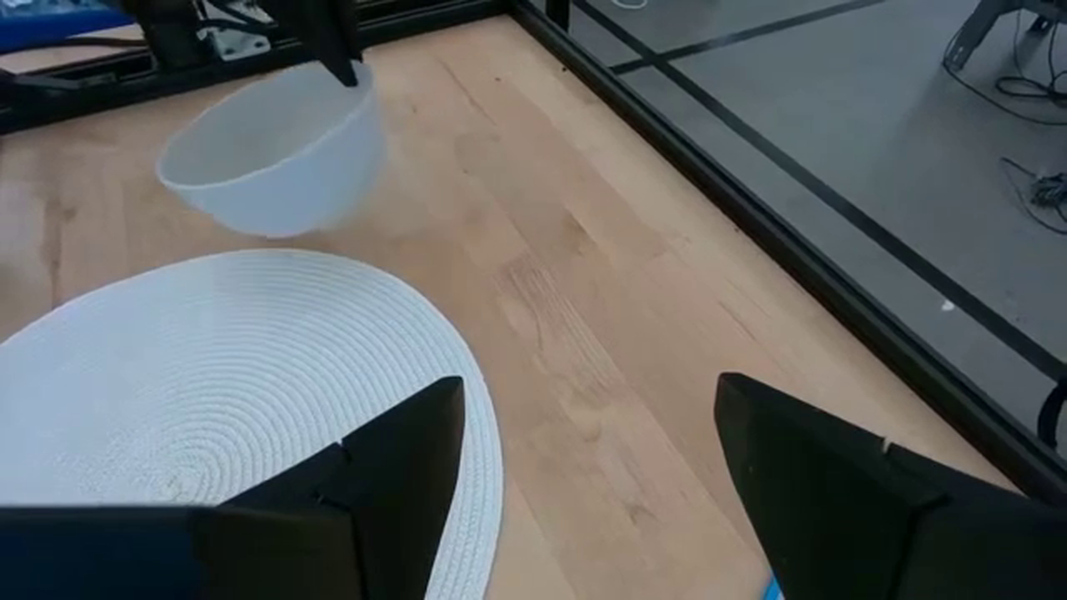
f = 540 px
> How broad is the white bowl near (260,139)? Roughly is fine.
approximately 5 in
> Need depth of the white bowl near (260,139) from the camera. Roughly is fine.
approximately 16 in
